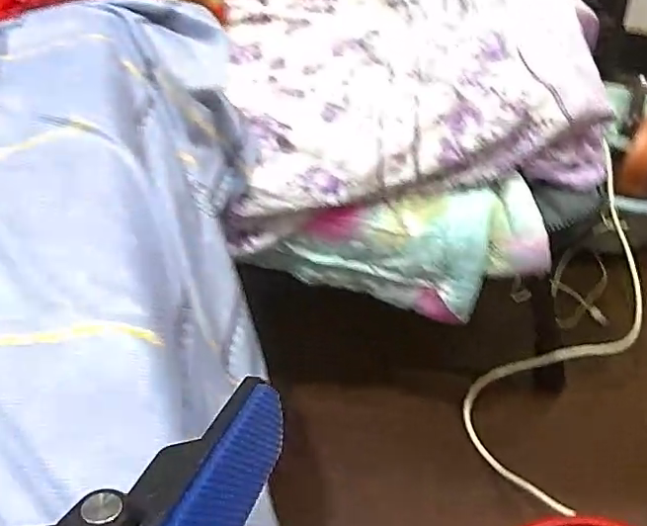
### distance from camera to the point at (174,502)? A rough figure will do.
Approx. 0.08 m

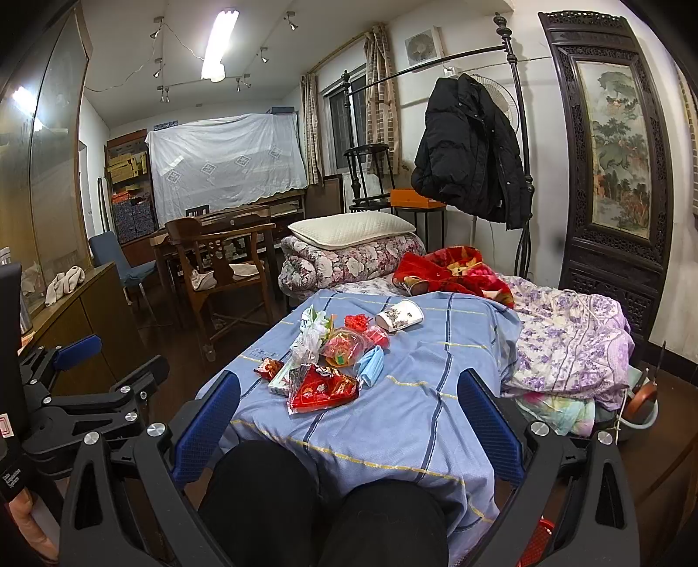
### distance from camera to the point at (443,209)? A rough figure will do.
Approx. 1.67 m

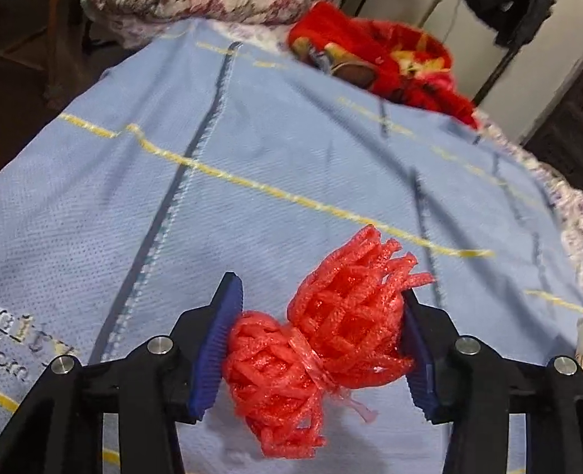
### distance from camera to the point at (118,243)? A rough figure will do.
Approx. 0.14 m

